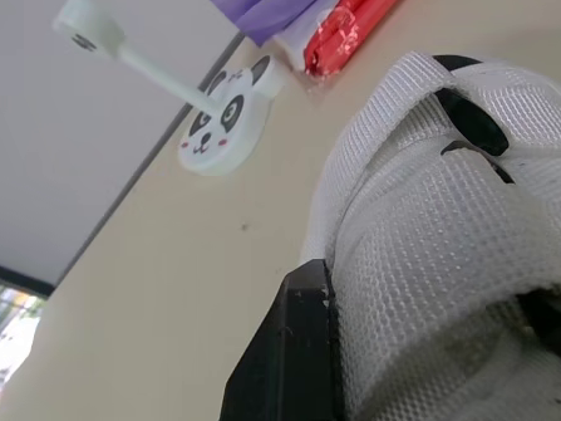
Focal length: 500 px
Query: The spot at pixel (436, 367) is how far from the camera? Tell me briefly.
Result: 0.06 metres, roughly.
Query: 0.044 metres — is the spot at pixel (467, 206) closer than that to the camera? Yes or no?
Result: no
Query: What's the z-distance of the spot at pixel (443, 143) from the camera? Tell me briefly.
Result: About 0.09 metres.
Query: How far is the spot at pixel (436, 367) away from the spot at pixel (97, 223)? Tell me briefly.
Result: About 0.79 metres, straight-line.
